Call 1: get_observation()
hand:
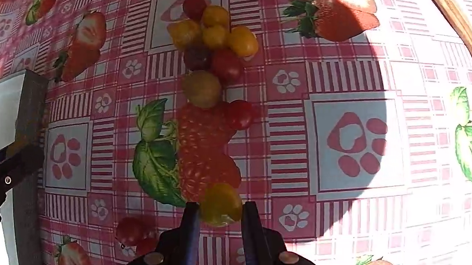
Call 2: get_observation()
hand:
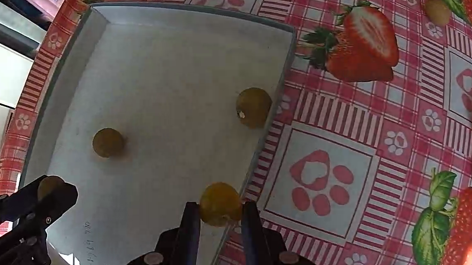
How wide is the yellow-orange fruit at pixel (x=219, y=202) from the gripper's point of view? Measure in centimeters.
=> 2.0 cm.
